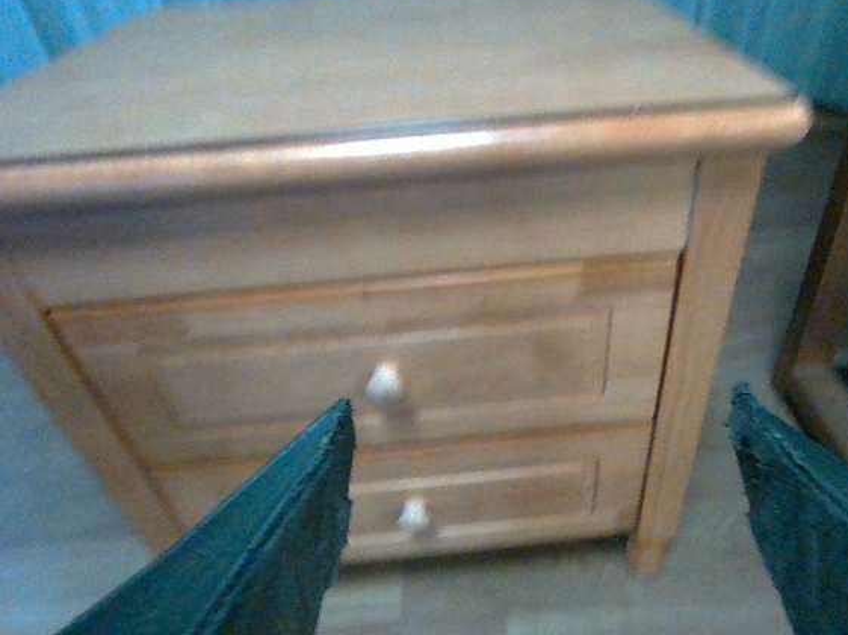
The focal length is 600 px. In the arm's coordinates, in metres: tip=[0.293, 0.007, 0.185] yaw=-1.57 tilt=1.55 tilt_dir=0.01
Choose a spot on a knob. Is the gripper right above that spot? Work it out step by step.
Knob: pixel (384, 389)
Spot straight below the gripper: (538, 551)
Offset right in the image ≈ -0.091 m
Offset up in the image ≈ 0.231 m
Image right, in the arm's axes = (cos(yaw), sin(yaw)) = (cos(-1.57), sin(-1.57)) = (0.001, -1.000)
Image up, in the arm's axes = (-sin(yaw), cos(yaw)) = (1.000, 0.001)
Move = offset right · image right + offset up · image up = -0.091 · (0.001, -1.000) + 0.231 · (1.000, 0.001) = (0.231, 0.091) m
Goal = tip + move = (0.293, 0.007) + (0.231, 0.091) = (0.524, 0.098) m
Length of the move = √(0.231² + 0.091²) = 0.248 m
Lined up (within 0.02 m)? 0.248 ≥ 0.02, so no
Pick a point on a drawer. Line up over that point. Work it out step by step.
Drawer: pixel (522, 348)
Spot straight below the gripper: (538, 551)
Offset right in the image ≈ 0.001 m
Offset up in the image ≈ 0.248 m
Image right, in the arm's axes = (cos(yaw), sin(yaw)) = (cos(-1.57), sin(-1.57)) = (0.001, -1.000)
Image up, in the arm's axes = (-sin(yaw), cos(yaw)) = (1.000, 0.001)
Move = offset right · image right + offset up · image up = 0.001 · (0.001, -1.000) + 0.248 · (1.000, 0.001) = (0.248, -0.001) m
Goal = tip + move = (0.293, 0.007) + (0.248, -0.001) = (0.541, 0.006) m
Length of the move = √(0.248² + (-0.001)²) = 0.248 m
Lined up already (within 0.02 m)? 0.248 ≥ 0.02, so no
